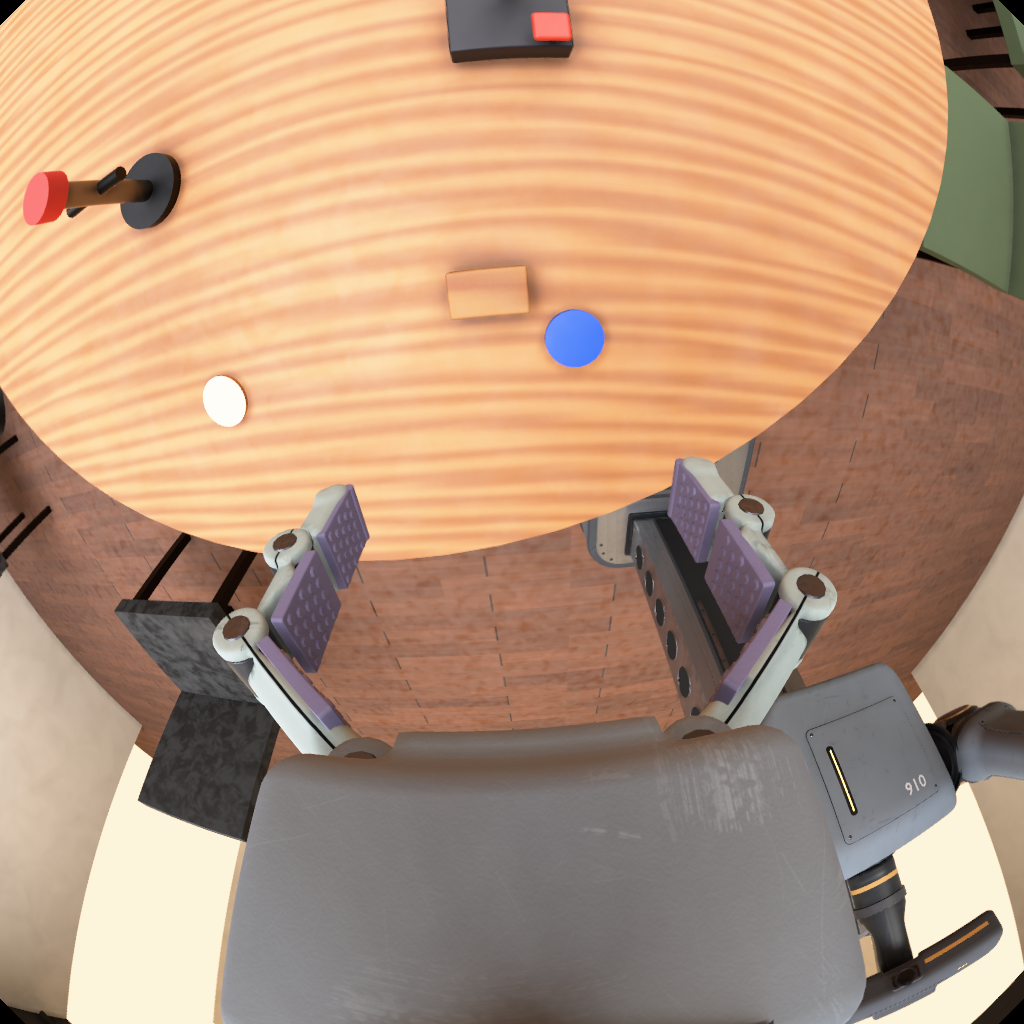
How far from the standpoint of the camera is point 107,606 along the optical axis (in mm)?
1576

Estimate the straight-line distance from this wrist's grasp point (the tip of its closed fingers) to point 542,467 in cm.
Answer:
22.3

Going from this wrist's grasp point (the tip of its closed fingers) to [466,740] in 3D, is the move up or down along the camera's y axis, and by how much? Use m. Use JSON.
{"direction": "down", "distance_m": 0.037}

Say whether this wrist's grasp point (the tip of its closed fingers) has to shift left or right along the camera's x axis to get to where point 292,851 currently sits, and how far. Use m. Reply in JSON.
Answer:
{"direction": "left", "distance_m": 0.027}

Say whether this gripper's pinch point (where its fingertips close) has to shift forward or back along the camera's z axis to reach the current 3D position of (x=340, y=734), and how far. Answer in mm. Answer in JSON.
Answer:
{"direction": "back", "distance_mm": 71}

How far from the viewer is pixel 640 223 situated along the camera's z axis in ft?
0.803

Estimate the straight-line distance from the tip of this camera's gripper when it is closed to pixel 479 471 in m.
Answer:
0.224

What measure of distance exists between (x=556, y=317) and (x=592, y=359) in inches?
1.66

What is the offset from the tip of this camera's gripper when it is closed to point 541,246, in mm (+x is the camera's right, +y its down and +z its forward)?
(19, -180, 116)

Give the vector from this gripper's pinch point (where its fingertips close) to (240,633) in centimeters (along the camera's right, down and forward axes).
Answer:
(-6.3, 3.3, -6.0)

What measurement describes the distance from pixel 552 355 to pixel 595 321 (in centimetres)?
4.1

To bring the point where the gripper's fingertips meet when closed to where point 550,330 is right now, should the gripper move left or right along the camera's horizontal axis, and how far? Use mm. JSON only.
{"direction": "right", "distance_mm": 27}

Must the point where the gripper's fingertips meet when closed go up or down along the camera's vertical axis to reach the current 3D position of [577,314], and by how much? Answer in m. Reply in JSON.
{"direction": "up", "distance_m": 0.137}

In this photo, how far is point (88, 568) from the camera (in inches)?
55.63

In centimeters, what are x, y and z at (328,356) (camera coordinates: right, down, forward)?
(-14.3, -12.1, 29.5)

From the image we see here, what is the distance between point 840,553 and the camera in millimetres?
1466

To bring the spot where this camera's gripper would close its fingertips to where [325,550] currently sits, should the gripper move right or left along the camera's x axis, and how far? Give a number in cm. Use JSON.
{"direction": "left", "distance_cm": 5.5}

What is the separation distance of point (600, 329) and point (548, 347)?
1.61 inches

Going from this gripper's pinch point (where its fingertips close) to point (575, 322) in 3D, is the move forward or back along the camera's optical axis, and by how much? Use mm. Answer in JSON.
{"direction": "forward", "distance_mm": 144}

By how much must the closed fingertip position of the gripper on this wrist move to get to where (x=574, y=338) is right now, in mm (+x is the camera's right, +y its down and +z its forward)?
(44, -121, 151)
